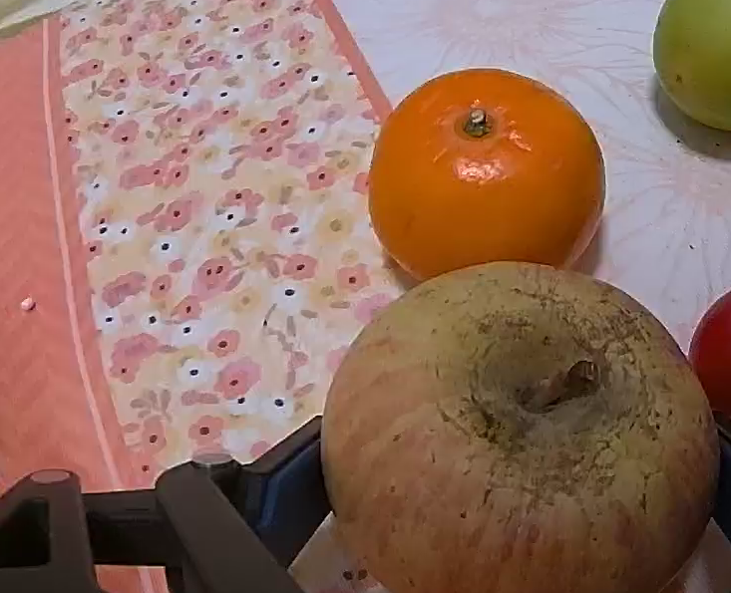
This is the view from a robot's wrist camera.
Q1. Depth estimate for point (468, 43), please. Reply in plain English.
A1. The distance from the camera to point (468, 43) is 23.8 centimeters.

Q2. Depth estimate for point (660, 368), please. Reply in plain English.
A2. The distance from the camera to point (660, 368) is 11.5 centimeters.

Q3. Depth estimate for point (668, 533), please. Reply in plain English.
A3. The distance from the camera to point (668, 533) is 10.4 centimeters.

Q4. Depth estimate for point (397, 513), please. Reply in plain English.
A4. The distance from the camera to point (397, 513) is 11.2 centimeters.

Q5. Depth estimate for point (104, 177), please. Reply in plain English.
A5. The distance from the camera to point (104, 177) is 23.8 centimeters.

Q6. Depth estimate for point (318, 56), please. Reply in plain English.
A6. The distance from the camera to point (318, 56) is 24.6 centimeters.

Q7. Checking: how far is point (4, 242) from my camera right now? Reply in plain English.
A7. The distance from the camera to point (4, 242) is 22.6 centimeters.

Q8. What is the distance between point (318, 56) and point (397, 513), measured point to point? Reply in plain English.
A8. Straight-line distance, point (318, 56) to point (397, 513): 17.8 centimeters.

